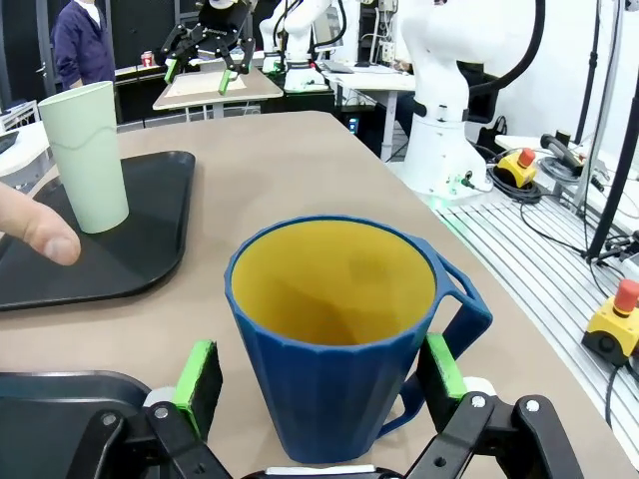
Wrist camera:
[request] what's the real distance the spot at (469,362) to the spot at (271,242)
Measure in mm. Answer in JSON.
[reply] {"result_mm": 168}
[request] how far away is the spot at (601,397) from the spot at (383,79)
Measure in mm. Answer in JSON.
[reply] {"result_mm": 1887}
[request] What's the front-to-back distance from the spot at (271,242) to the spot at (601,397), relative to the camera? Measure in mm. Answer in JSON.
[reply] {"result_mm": 171}
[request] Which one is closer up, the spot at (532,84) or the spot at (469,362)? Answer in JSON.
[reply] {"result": "spot at (469,362)"}
